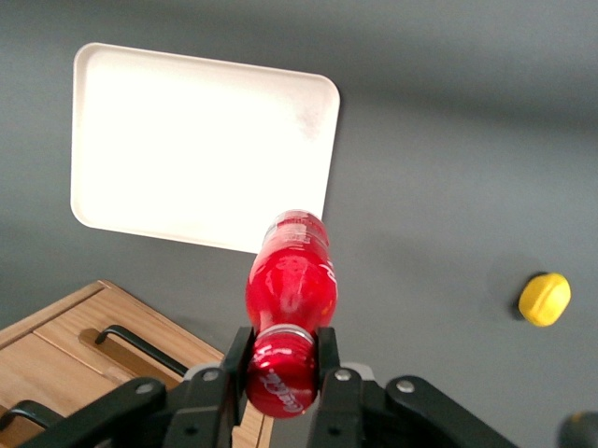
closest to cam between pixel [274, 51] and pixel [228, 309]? Of pixel [274, 51] and pixel [228, 309], nearest the camera position is pixel [274, 51].
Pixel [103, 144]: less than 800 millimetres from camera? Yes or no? yes
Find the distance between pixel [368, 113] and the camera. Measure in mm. The range from the camera to pixel [368, 113] is 514 millimetres.
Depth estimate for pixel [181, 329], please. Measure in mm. From the lens, pixel [181, 329] is about 584 millimetres away.
